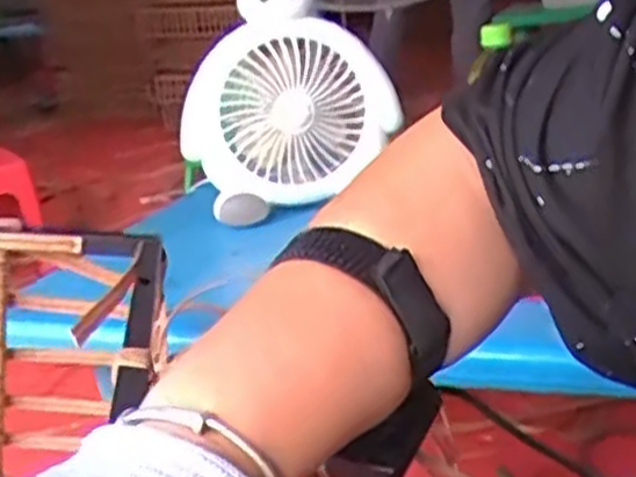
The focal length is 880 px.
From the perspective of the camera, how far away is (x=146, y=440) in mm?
283

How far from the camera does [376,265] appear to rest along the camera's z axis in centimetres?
34.5

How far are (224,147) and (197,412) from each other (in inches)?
30.93

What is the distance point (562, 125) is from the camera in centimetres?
33.9

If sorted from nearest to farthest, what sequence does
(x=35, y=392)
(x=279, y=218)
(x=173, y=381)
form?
(x=173, y=381)
(x=35, y=392)
(x=279, y=218)

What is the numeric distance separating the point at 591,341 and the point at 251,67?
763 millimetres

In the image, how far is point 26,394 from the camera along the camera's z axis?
0.706 meters

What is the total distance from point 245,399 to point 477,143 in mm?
155

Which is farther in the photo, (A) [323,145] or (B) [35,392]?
(A) [323,145]

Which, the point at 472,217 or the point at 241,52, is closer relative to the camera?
the point at 472,217

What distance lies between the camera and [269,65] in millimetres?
1068

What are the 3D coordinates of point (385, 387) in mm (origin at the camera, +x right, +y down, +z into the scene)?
(26, 58, 342)

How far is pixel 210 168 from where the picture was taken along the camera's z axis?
41.46 inches

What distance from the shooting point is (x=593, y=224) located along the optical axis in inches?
13.43

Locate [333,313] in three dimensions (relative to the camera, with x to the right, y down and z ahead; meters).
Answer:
(0.006, 0.028, 0.331)

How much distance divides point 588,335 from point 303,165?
73.3 cm

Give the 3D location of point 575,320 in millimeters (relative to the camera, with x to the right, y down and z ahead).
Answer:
(110, 35, 376)

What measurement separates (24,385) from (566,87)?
523 millimetres

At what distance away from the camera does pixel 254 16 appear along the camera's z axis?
1.030m

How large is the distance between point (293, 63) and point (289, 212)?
0.592 feet

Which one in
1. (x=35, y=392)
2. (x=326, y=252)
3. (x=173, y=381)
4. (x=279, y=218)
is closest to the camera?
(x=173, y=381)

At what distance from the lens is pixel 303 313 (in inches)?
12.90

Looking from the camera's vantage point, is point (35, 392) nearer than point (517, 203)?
No
